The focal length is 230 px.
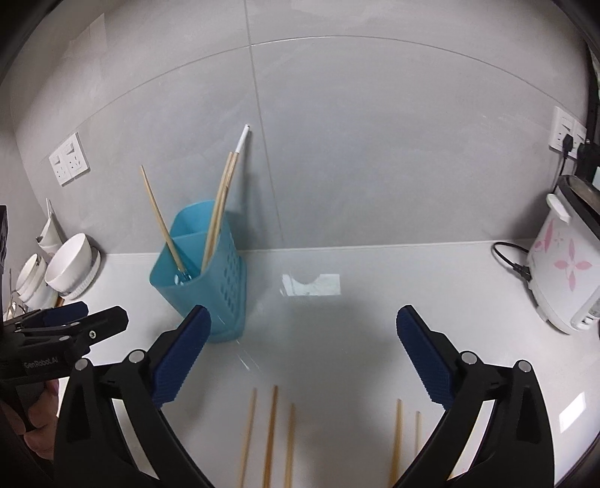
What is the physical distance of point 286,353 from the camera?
264mm

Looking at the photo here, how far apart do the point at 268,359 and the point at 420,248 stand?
0.30 metres

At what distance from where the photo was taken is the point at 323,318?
0.30 meters

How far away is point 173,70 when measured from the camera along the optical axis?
19.6 centimetres

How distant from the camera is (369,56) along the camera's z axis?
0.629ft

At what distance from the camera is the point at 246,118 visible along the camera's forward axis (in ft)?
0.82

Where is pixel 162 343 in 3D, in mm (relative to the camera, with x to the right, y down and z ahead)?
(-54, 37, 69)

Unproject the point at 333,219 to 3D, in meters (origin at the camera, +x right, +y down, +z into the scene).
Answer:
(0.043, -0.039, 0.354)

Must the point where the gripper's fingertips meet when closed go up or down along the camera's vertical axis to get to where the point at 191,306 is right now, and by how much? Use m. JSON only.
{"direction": "down", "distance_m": 0.029}

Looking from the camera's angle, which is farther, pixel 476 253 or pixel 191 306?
pixel 476 253

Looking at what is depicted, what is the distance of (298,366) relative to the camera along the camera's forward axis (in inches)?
9.85

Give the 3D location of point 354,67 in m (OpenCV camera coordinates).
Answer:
(0.056, -0.204, 0.203)

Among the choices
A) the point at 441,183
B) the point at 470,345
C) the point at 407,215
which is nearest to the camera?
the point at 470,345

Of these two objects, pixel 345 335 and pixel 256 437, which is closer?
pixel 256 437

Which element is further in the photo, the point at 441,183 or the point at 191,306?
the point at 441,183

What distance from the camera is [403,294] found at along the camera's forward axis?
1.021ft

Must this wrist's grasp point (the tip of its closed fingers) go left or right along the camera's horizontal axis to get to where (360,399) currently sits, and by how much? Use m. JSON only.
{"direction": "right", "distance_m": 0.060}

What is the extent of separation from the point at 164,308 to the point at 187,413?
185 millimetres

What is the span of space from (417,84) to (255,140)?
22.1 cm

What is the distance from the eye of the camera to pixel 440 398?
0.06 metres

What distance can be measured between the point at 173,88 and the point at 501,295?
0.58 metres

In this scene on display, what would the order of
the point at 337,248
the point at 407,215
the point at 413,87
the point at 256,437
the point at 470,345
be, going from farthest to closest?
1. the point at 337,248
2. the point at 407,215
3. the point at 470,345
4. the point at 413,87
5. the point at 256,437

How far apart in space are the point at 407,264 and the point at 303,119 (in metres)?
0.27

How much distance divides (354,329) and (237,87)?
33.8cm

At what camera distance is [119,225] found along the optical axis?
0.37 metres

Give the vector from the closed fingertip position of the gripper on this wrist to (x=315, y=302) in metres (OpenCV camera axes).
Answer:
(0.012, 0.044, 0.189)

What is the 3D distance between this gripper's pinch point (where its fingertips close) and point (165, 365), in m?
0.09
